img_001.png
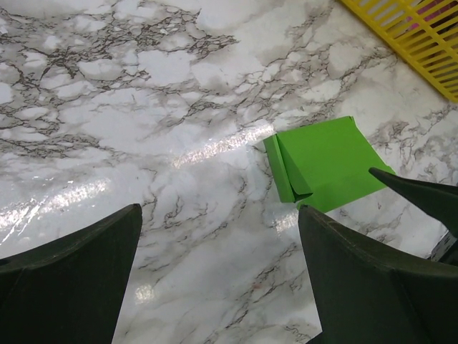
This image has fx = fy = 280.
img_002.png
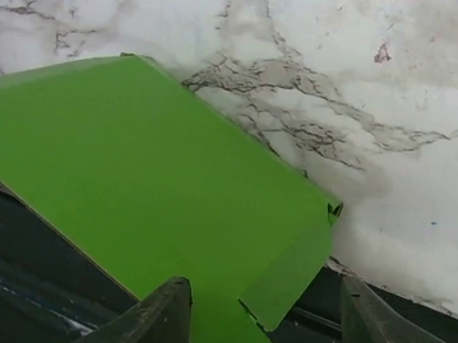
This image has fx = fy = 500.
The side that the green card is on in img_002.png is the left.
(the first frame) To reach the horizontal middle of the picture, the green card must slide left.
